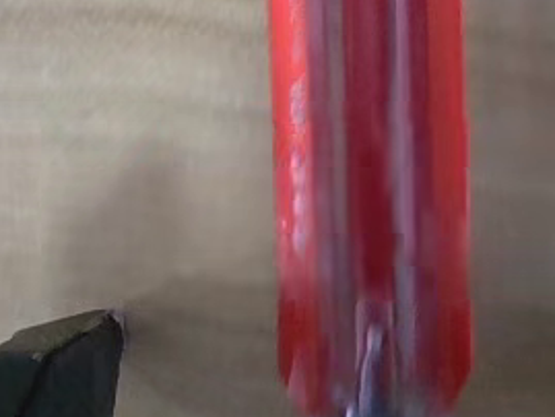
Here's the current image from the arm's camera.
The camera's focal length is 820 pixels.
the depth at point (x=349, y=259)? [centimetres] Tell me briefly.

Relative to the camera, point (x=349, y=259) sits at a depth of 9 centimetres.

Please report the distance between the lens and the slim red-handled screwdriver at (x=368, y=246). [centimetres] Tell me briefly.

The slim red-handled screwdriver at (x=368, y=246) lies at roughly 9 centimetres from the camera.

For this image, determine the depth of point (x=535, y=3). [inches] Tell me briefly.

Point (x=535, y=3) has a depth from the camera of 4 inches.

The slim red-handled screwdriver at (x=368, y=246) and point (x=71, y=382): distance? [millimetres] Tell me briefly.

The 3D distance between the slim red-handled screwdriver at (x=368, y=246) and point (x=71, y=382) comes to 35 millimetres.

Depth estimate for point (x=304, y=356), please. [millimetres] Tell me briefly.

Measured from the camera, point (x=304, y=356) is 96 millimetres away.

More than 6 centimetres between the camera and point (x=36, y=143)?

Yep.

